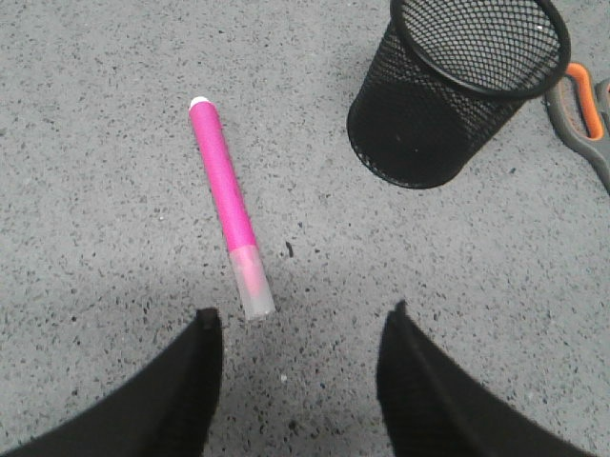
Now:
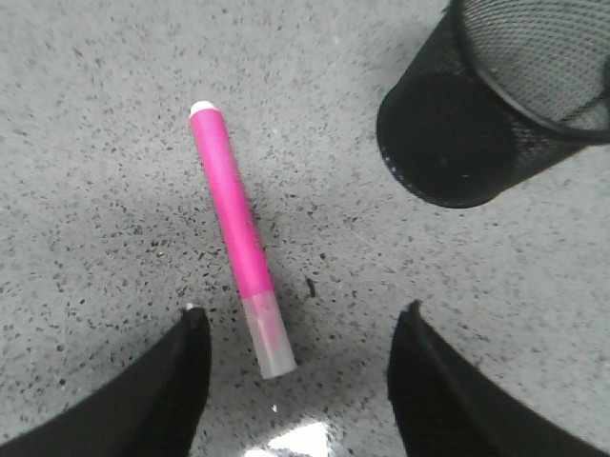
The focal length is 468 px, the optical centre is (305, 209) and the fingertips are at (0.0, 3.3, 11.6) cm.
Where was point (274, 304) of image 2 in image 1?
[257, 257]
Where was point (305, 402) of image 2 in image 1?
[283, 342]
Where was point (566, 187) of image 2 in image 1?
[513, 174]
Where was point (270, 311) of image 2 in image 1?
[253, 262]
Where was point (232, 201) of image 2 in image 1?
[223, 176]
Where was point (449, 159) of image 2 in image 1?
[404, 137]
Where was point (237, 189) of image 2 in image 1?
[228, 166]
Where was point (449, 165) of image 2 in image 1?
[403, 141]
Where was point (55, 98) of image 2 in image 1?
[79, 95]
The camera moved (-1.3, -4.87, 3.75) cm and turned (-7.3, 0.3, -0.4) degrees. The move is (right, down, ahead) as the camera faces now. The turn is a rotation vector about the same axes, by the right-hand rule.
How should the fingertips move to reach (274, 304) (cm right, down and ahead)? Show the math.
Same point in image 1: (257, 257)
Lens distortion: small
Without the rotation = (257, 257) rotated by (7.3, -0.3, 0.4) degrees = (255, 197)
Shift in y = 197 - 304 = -107 px
Pixels from centre = 197 - 209 = -12 px
Depth = (focal length * move down - pixels from centre * move ahead) / shift = (468 * (-4.87) - (-12) * 3.75) / (-107) = (-2279.16 - (-45)) / (-107) = -2234.16 / (-107) = 20.9 cm
Right of the camera = (x - centre x) * depth / focal length = (274 - 305) * 20.9 / 468 = -1.4 cm
Down from the camera = (y - centre y) * depth / focal length = (304 - 209) * 20.9 / 468 = 4.2 cm
Offset = (right, down, depth) - fingertips = (-1.4, 4.2, 20.9) - (0.0, 3.3, 11.6) = (-1.4, 0.9, 9.3) cm
Is that point where the fingertips would close? no
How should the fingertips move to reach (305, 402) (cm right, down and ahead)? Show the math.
Same point in image 1: (283, 342)
Lens distortion: small
Without the rotation = (283, 342) rotated by (7.3, -0.3, 0.4) degrees = (280, 279)
Shift in y = 279 - 402 = -123 px
Pixels from centre = 279 - 209 = 70 px
Depth = (focal length * move down - pixels from centre * move ahead) / shift = (468 * (-4.87) - 70 * 3.75) / (-123) = (-2279.16 - 262.5) / (-123) = -2541.66 / (-123) = 20.7 cm
Right of the camera = (x - centre x) * depth / focal length = (305 - 305) * 20.7 / 468 = 0.0 cm
Down from the camera = (y - centre y) * depth / focal length = (402 - 209) * 20.7 / 468 = 8.5 cm
Offset = (right, down, depth) - fingertips = (0.0, 8.5, 20.7) - (0.0, 3.3, 11.6) = (0.0, 5.2, 9.1) cm
Is that point where the fingertips would close? no
